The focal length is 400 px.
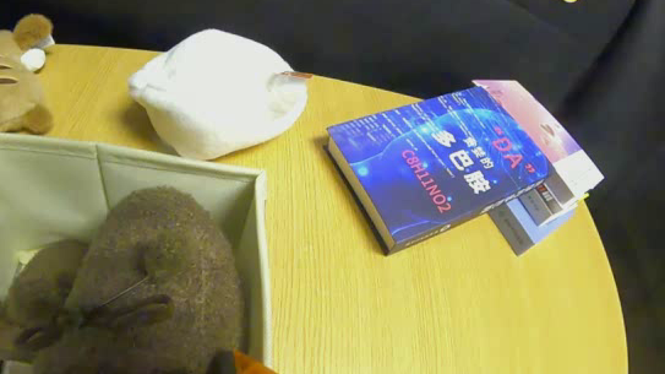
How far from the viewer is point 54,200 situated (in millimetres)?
210

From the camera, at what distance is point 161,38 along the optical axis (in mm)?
563

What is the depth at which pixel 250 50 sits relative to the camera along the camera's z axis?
375 millimetres

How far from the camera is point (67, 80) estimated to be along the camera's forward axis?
0.434 m

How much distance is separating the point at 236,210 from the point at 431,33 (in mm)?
605

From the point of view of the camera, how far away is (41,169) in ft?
0.620

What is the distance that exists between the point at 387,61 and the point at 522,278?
47.2 cm

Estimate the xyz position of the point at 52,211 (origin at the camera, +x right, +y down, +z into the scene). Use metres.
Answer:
(-0.182, 0.018, 0.216)

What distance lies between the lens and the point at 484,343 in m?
0.393

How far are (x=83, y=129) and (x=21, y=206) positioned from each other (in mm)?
217

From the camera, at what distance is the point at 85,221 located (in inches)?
8.98

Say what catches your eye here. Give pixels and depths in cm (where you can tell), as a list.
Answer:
- wooden table (429, 328): 38.2 cm
- brown plush toy (0, 82): 31.7 cm
- brown fuzzy shoe (159, 266)

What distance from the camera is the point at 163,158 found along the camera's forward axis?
19.9 centimetres

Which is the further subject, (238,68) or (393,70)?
(393,70)

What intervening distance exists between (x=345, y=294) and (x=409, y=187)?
0.147 metres

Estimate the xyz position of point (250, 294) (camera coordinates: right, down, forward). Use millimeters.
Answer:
(-37, 59, 181)

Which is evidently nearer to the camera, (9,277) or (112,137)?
(9,277)

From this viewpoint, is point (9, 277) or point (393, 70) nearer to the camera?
point (9, 277)
